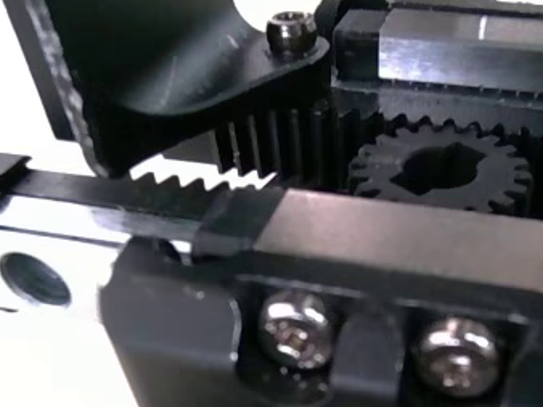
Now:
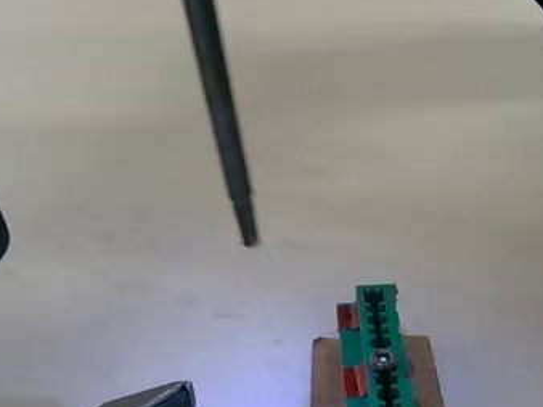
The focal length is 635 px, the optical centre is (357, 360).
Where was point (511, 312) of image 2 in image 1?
out of view
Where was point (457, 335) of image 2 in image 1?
out of view
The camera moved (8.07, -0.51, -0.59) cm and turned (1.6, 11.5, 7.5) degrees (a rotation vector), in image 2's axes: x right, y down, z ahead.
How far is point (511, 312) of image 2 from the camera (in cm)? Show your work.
In image 1: out of view, so can't triangulate
Depth by eye: about 14.6 cm
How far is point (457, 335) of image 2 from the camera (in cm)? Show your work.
In image 1: out of view, so can't triangulate
Depth by eye: about 14.1 cm
